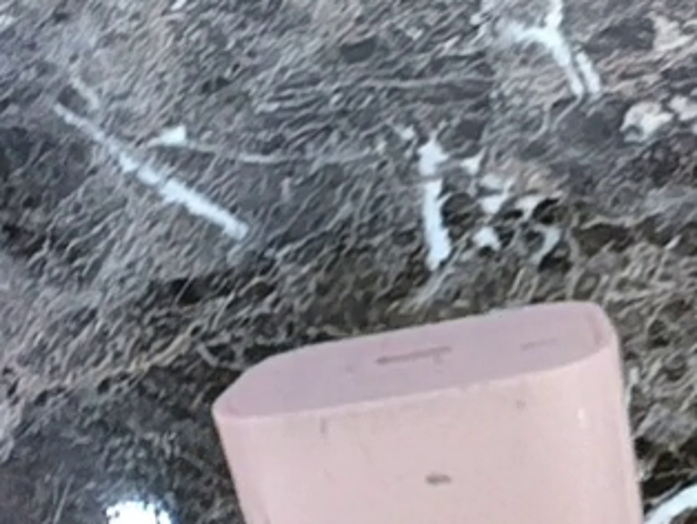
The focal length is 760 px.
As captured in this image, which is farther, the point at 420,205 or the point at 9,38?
the point at 9,38

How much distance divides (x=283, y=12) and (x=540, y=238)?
11.3cm

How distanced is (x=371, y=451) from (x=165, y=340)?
0.144 metres

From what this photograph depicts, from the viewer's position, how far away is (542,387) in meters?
0.066

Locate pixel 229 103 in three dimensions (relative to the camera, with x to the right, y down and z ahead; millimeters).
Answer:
(-37, -48, 230)

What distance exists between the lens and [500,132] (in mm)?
218

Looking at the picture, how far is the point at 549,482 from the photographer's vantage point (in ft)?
0.222

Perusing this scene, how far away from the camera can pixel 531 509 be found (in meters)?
0.068

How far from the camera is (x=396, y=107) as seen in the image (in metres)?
0.224

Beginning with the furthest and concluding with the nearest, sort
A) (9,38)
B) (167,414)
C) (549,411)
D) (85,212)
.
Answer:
(9,38)
(85,212)
(167,414)
(549,411)

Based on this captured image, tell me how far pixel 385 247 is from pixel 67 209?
0.098m

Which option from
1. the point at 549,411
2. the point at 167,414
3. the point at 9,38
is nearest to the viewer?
the point at 549,411

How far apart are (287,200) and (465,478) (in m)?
0.155

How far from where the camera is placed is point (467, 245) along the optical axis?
20.6 centimetres

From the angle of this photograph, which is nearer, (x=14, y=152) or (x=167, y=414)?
(x=167, y=414)

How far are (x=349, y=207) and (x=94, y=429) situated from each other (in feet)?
0.308

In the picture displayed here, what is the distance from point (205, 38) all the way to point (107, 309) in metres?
0.094

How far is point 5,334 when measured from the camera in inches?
8.24

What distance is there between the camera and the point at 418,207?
0.693ft

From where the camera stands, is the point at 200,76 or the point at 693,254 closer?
the point at 693,254

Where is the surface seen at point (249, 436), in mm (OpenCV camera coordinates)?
(-10, 17, 73)

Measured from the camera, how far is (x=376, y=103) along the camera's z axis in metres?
0.225

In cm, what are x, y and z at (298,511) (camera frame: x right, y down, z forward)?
(-0.5, 2.5, 7.3)
